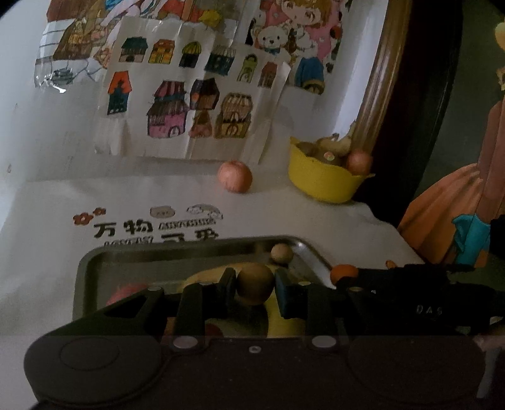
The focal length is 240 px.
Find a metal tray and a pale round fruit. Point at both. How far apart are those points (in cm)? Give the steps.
Metal tray: at (195, 252), depth ≈ 28.2 cm
Pale round fruit: at (282, 252), depth ≈ 30.8 cm
Difference across the image ≈ 10.9 cm
Depth difference = 30.8 - 28.2 = 2.6 cm
Straight-line distance = sqrt(difference across the image^2 + depth difference^2) = sqrt(10.9^2 + 2.6^2) = 11.2 cm
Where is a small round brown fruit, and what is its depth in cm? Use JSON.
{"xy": [255, 287], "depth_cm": 13.9}
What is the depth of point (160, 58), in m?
0.323
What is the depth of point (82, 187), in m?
0.334
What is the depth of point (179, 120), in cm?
41.0
